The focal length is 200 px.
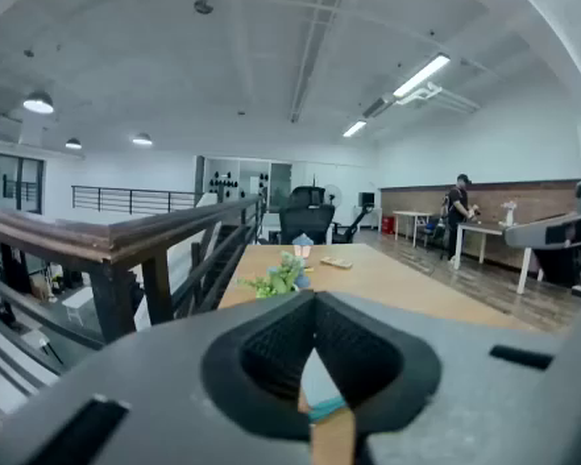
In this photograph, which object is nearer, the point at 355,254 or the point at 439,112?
the point at 355,254

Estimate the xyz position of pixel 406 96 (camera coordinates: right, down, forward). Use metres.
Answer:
(1.958, -2.269, 2.504)

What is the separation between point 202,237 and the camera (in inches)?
172.62

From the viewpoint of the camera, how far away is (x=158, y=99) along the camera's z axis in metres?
3.756

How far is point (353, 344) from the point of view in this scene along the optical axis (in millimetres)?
80

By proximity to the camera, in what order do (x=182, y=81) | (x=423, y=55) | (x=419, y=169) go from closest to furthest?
(x=423, y=55) → (x=182, y=81) → (x=419, y=169)

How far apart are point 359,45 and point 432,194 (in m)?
3.579

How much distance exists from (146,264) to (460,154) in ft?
15.738

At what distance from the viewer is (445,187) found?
3.443 meters

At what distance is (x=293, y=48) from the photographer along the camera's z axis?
7.796 ft

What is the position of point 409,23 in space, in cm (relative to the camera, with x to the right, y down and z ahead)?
(147.4, -265.2, 137.7)

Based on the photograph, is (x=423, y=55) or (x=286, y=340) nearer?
(x=286, y=340)

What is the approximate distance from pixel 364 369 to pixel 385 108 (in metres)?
4.247

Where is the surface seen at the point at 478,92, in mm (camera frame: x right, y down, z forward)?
(3549, -2502, 2136)

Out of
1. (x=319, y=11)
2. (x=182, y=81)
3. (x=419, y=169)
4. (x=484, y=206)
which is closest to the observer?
(x=319, y=11)

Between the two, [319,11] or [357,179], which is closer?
[319,11]

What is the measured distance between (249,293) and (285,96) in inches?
190.82

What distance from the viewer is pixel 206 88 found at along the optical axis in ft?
11.893

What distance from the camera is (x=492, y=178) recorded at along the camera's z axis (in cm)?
237.4

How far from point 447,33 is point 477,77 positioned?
1.234 metres

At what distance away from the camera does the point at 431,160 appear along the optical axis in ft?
12.293

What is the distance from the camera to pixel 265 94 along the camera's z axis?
399.5 centimetres

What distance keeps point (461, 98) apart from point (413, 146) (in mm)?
2233
